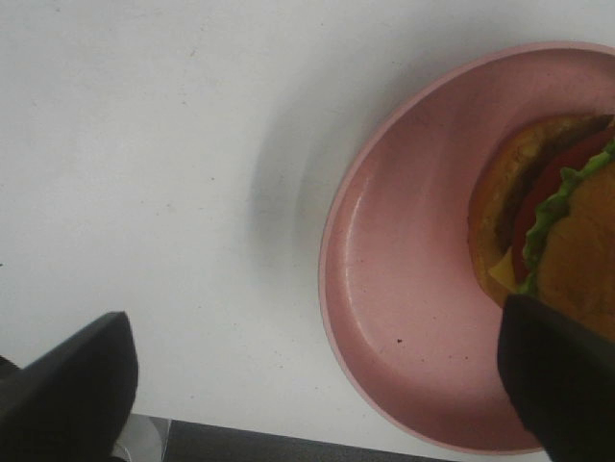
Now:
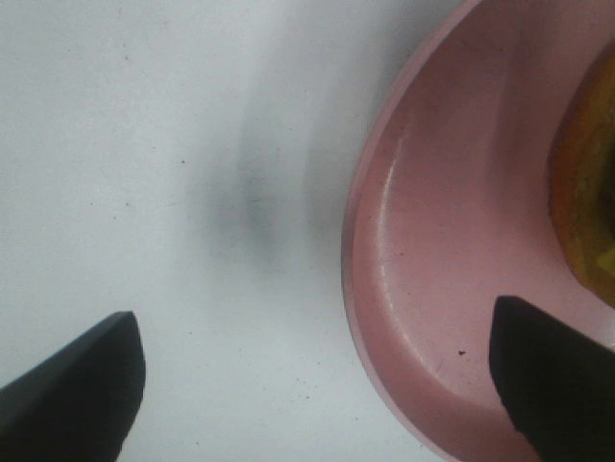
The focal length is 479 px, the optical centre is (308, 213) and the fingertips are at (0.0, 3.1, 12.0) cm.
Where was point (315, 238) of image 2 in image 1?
[300, 243]
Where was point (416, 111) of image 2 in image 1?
[380, 161]
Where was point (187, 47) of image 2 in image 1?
[227, 100]
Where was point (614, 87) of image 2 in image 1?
[509, 158]
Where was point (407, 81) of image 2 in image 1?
[375, 141]
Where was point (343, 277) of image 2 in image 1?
[318, 273]
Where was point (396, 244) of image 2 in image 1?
[358, 253]
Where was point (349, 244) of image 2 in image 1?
[325, 250]
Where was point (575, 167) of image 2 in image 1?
[482, 208]
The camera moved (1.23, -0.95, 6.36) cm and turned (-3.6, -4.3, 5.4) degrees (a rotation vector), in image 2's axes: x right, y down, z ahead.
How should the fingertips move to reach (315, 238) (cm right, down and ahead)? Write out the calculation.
In image 1: (300, 243)
Lens distortion: small
Without the rotation = (300, 243) rotated by (3.6, 4.3, -5.4) degrees = (337, 212)
Shift in y = 212 − 238 = -26 px
Pixels from centre = 212 − 213 = -1 px
Depth = (focal length × move down − pixels from centre × move ahead) / shift = (479 × (-0.95) − (-1) × 6.36) / (-26) = (-455.05 − (-6.36)) / (-26) = -448.69 / (-26) = 17.3 cm
Right of the camera = (x − centre x) × depth / focal length = (315 − 308) × 17.3 / 479 = 0.3 cm
Down from the camera = (y − centre y) × depth / focal length = (238 − 213) × 17.3 / 479 = 0.9 cm
From the fingertips = (right, down, depth) − fingertips = (0.3, 0.9, 17.3) − (0.0, 3.1, 12.0) = (0.3, -2.2, 5.3) cm
Between the fingers? no
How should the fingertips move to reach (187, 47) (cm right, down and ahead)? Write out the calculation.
In image 1: (227, 100)
Lens distortion: small
Without the rotation = (227, 100) rotated by (3.6, 4.3, -5.4) degrees = (251, 76)
Shift in x = 251 − 187 = 64 px
Pixels from centre = 251 − 308 = -57 px
Depth = (focal length × move right − pixels from centre × move ahead) / shift = (479 × 1.23 − (-57) × 6.36) / 64 = (589.17 − (-362.52)) / 64 = 951.69 / 64 = 14.9 cm
Right of the camera = (x − centre x) × depth / focal length = (187 − 308) × 14.9 / 479 = -3.8 cm
Down from the camera = (y − centre y) × depth / focal length = (47 − 213) × 14.9 / 479 = -5.2 cm
From the fingertips = (right, down, depth) − fingertips = (-3.8, -5.2, 14.9) − (0.0, 3.1, 12.0) = (-3.8, -8.3, 2.9) cm
Between the fingers? no
